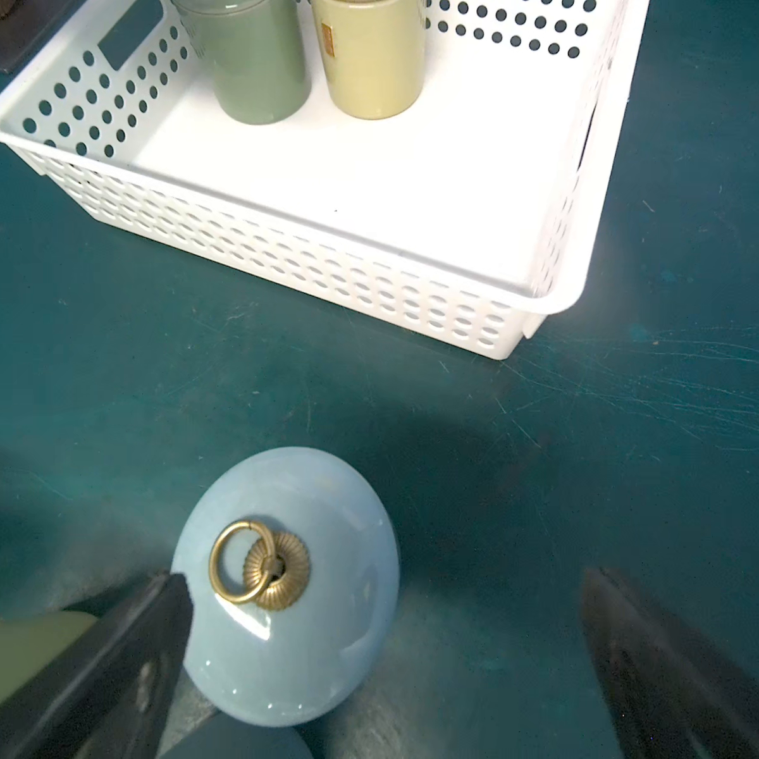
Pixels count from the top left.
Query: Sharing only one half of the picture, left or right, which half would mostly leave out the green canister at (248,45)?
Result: right
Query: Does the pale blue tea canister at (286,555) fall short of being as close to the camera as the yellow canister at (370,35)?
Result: no
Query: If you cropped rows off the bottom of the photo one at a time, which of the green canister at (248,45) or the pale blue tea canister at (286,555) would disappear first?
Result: the pale blue tea canister
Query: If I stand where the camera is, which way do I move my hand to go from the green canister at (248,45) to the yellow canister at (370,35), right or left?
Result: right
